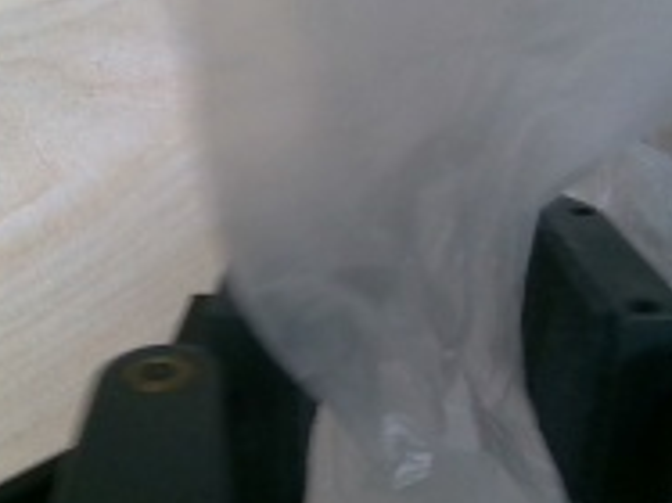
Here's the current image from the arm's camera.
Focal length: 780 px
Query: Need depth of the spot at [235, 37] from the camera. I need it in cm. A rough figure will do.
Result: 14 cm
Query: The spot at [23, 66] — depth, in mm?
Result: 144 mm
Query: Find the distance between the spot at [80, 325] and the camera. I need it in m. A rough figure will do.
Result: 0.14 m
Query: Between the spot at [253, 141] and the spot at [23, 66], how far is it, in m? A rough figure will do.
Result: 0.05 m
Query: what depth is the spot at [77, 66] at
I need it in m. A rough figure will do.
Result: 0.14 m
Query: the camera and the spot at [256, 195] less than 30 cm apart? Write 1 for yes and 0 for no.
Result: 1
